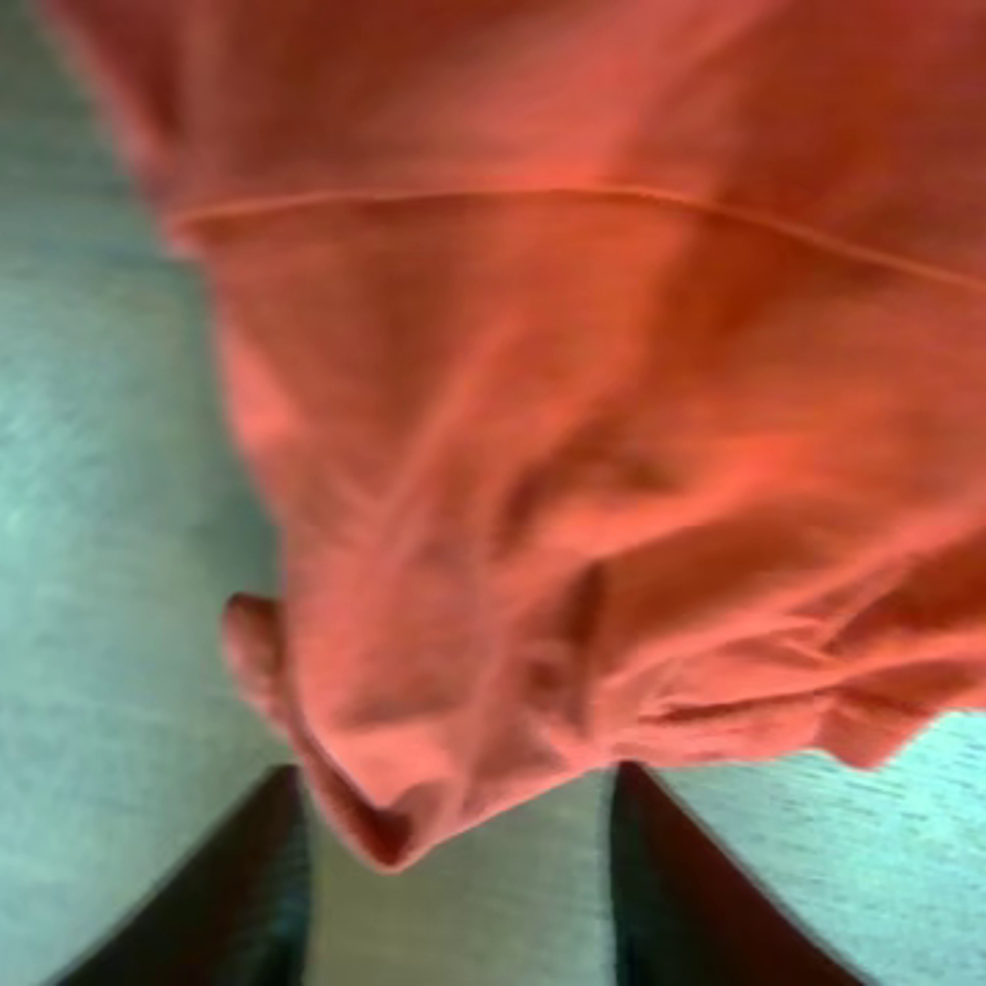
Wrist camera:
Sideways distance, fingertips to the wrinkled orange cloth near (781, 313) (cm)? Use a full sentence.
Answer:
The side-to-side move that centers the gripper on the wrinkled orange cloth near (781, 313) is 4.0 centimetres right.
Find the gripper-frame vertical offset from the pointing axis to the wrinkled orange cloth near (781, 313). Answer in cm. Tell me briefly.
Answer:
The gripper should go 4.4 centimetres up.
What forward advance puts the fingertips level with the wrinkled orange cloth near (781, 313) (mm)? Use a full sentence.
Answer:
Moving straight along its axis, the tool tip reaches the level of the wrinkled orange cloth near (781, 313) after 38 millimetres.
